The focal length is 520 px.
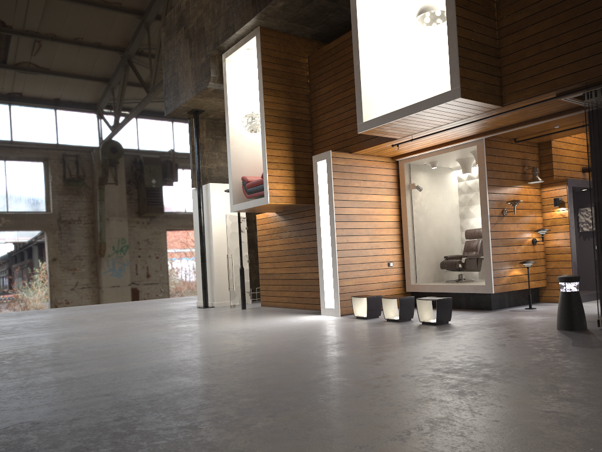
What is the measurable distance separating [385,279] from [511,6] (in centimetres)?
519

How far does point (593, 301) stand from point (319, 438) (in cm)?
871

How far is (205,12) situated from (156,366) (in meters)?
8.89

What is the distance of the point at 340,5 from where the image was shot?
9.64 metres

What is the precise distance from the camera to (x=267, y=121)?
33.8ft

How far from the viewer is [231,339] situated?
739 centimetres

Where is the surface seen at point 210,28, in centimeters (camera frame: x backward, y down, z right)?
(-1146, -491, -200)

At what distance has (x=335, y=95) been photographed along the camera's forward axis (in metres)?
10.2

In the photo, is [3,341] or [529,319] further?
[3,341]

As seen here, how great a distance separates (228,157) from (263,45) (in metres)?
2.47

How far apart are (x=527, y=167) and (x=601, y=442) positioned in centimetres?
783

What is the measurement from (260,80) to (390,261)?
4426 mm

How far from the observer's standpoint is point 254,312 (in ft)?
37.5

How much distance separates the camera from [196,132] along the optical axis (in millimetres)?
13447

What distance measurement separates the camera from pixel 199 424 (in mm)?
3509

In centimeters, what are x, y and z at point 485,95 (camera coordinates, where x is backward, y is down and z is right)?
(-710, -214, 252)

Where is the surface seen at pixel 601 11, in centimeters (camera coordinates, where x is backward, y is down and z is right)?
(-620, -286, 358)

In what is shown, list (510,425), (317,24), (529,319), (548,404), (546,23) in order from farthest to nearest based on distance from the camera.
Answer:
(317,24) > (529,319) > (546,23) > (548,404) > (510,425)

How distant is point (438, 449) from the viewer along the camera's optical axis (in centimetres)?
281

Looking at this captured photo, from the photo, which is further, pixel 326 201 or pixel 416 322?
pixel 326 201

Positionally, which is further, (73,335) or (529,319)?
(73,335)

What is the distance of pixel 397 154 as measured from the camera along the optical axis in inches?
406

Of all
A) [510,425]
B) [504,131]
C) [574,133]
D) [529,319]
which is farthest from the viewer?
[574,133]
